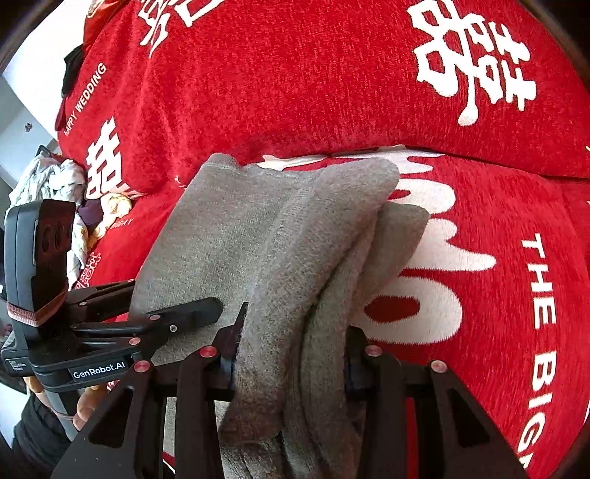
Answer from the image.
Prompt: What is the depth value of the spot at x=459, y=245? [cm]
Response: 17.0 cm

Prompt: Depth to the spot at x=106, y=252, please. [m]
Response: 0.510 m

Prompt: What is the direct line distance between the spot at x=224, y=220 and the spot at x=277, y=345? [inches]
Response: 4.9 in

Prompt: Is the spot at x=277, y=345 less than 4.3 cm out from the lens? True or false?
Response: False

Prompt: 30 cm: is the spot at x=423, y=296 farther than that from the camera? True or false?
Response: False

